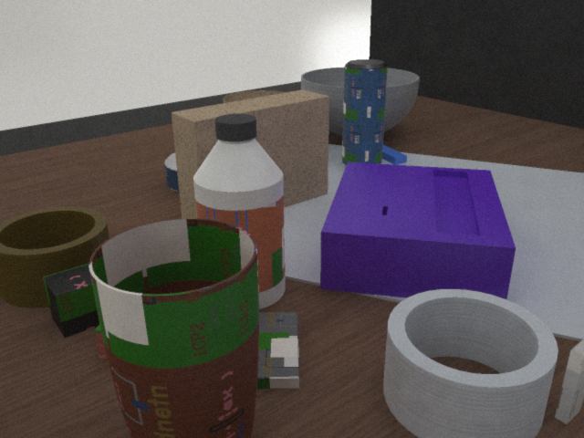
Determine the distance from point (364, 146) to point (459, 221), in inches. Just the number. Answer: 10.4
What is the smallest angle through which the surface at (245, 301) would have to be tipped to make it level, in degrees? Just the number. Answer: 90
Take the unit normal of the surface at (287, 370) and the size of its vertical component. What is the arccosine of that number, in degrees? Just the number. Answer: 0
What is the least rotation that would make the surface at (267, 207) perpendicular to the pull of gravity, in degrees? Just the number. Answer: 89
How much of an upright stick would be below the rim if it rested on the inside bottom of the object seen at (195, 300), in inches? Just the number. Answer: 4.5
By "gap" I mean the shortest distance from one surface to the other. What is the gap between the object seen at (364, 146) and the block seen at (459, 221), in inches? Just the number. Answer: 4.9
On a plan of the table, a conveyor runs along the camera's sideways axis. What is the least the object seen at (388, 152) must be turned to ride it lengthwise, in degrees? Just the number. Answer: 64
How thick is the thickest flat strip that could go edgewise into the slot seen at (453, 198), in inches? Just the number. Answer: 1.3
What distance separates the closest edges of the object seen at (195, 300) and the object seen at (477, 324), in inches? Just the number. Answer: 3.1
